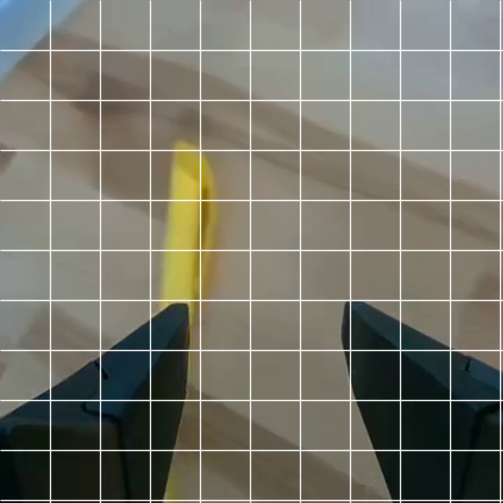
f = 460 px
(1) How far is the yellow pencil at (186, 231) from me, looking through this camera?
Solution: 15.3 centimetres.
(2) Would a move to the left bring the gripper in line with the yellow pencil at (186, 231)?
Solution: yes
